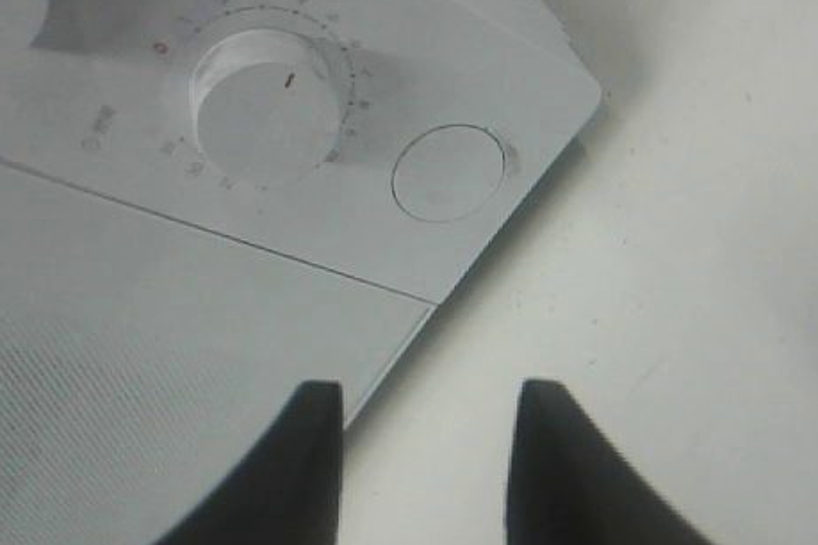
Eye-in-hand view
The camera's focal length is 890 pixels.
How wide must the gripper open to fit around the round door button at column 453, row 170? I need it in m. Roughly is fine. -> Around 0.03 metres
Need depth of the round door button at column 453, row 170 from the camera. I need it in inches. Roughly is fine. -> Around 10 inches
